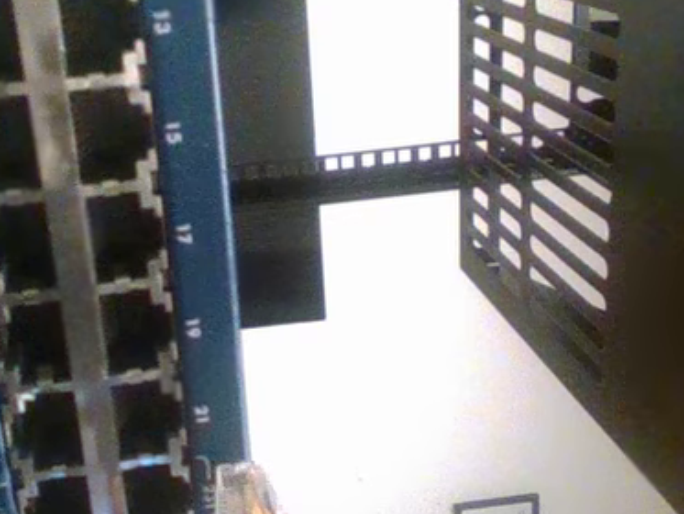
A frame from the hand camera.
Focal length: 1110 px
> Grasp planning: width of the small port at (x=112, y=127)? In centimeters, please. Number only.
1.0
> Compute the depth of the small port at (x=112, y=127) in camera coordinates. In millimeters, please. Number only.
148
